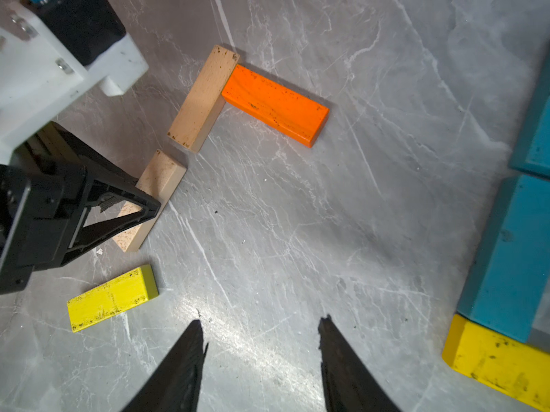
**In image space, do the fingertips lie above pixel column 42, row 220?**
Nope.

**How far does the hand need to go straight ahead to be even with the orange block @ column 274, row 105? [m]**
0.141 m along the approach axis.

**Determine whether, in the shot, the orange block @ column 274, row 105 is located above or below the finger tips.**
In the shot, the orange block @ column 274, row 105 is above the finger tips.

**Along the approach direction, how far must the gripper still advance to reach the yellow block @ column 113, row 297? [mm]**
Approximately 90 mm.

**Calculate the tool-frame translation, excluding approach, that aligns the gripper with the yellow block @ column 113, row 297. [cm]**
The gripper should go 13.9 cm to the left and 8.2 cm down.

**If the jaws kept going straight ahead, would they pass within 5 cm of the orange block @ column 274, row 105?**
nope

